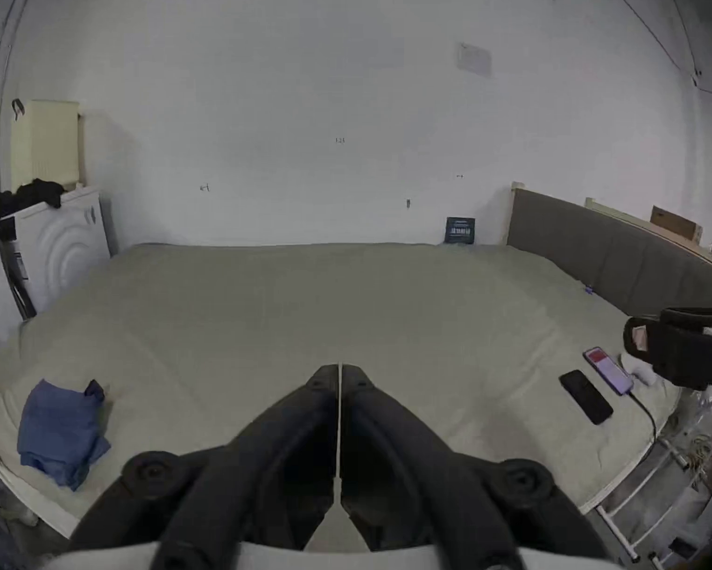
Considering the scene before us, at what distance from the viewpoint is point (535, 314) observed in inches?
26.31

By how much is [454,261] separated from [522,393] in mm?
667

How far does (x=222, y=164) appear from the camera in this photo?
1.009m

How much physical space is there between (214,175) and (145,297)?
674 mm

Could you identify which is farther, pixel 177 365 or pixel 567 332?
pixel 567 332

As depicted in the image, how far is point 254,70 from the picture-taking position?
83.7 centimetres

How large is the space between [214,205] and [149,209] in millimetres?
388

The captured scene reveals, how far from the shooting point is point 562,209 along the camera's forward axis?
2.880ft

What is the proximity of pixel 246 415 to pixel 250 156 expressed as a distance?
1.050m

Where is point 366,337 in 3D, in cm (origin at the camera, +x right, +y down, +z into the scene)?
(2.4, 11.8, 59.0)

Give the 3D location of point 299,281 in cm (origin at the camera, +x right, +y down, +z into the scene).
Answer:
(-17.9, -1.1, 82.2)

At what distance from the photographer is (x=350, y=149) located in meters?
1.070

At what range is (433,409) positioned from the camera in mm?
419

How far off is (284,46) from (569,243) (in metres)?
1.481

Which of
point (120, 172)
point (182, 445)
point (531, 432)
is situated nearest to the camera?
point (182, 445)

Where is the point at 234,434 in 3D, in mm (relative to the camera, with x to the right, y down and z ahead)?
(-182, 236, 341)

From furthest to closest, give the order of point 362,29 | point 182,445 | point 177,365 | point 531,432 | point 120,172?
point 120,172, point 362,29, point 177,365, point 531,432, point 182,445

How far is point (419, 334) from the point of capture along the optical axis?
0.606 meters

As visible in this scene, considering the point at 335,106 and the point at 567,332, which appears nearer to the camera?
the point at 567,332

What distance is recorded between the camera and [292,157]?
1049 mm

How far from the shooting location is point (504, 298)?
753 mm

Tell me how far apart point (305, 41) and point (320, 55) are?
4.09 inches

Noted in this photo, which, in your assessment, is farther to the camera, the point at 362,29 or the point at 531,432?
the point at 362,29
